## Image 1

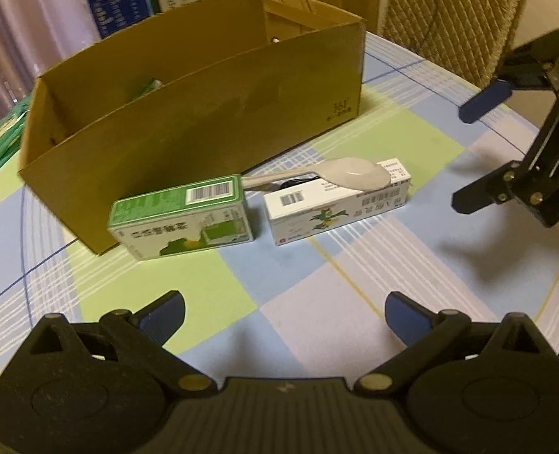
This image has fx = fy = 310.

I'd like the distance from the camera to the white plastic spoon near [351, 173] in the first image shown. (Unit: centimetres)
around 24.2 centimetres
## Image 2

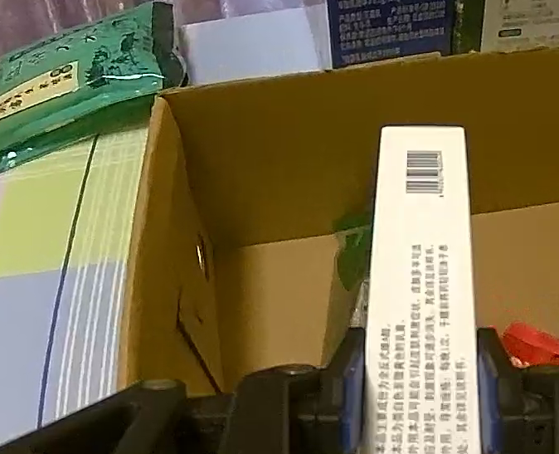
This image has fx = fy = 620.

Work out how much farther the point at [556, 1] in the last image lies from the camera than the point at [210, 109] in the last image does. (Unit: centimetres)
around 7.7 centimetres
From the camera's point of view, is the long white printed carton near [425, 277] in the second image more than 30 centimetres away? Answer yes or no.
no
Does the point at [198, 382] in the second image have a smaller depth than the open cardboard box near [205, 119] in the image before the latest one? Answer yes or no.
no
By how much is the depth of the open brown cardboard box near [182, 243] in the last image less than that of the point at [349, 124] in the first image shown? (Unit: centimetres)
4.7 centimetres
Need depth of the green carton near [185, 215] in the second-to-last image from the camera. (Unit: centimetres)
around 22.7 centimetres
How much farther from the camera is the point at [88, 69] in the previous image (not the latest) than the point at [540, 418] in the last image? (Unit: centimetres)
21.1 centimetres
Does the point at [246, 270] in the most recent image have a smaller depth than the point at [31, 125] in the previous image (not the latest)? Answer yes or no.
no
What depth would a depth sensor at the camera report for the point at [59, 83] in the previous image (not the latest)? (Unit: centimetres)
around 28.8 centimetres
